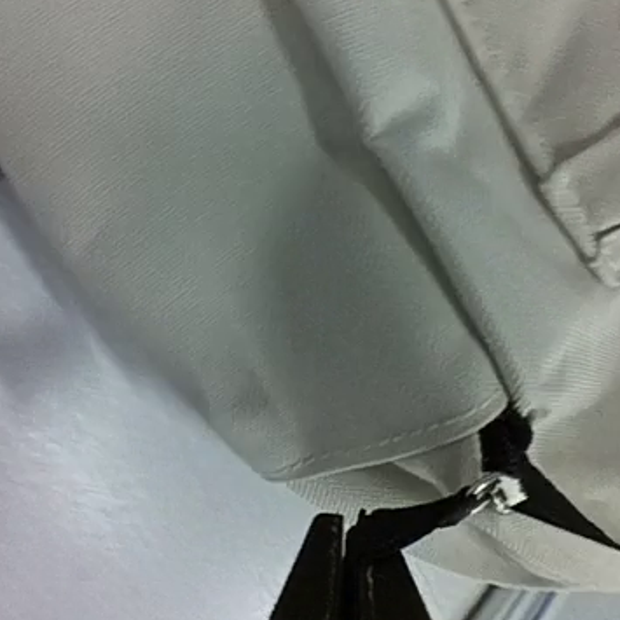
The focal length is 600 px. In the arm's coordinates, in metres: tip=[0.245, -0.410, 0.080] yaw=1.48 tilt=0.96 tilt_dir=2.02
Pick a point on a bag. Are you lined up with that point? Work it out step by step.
Bag: pixel (372, 109)
Spot straight below the gripper: (141, 432)
Gap right in the image ≈ 0.006 m
Gap up in the image ≈ 0.072 m
Image right, in the arm's axes = (cos(yaw), sin(yaw)) = (cos(1.48), sin(1.48)) = (0.091, 0.996)
Image up, in the arm's axes = (-sin(yaw), cos(yaw)) = (-0.996, 0.091)
Move = gap right · image right + gap up · image up = 0.006 · (0.091, 0.996) + 0.072 · (-0.996, 0.091) = (-0.071, 0.013) m
Target = tip + move = (0.245, -0.410) + (-0.071, 0.013) = (0.174, -0.397) m
Distance to move = √((-0.071)² + 0.013²) = 0.072 m
Lined up (within 0.02 m)? 0.072 ≥ 0.02, so no
